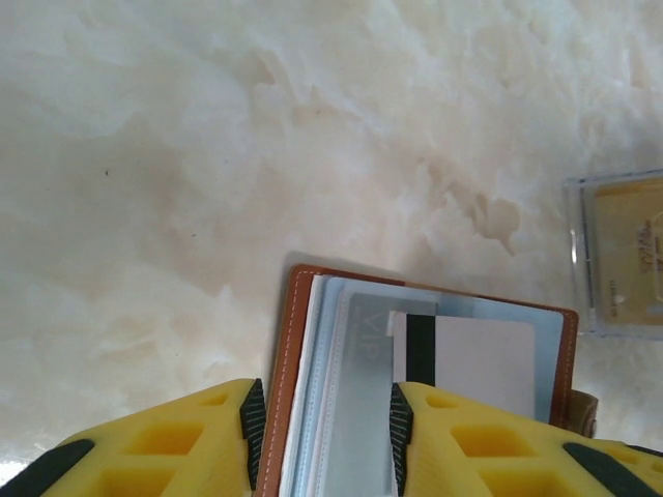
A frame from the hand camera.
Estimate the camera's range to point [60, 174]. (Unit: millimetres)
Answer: 123 mm
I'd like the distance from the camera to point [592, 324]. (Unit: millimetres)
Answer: 278 mm
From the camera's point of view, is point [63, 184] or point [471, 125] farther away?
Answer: point [471, 125]
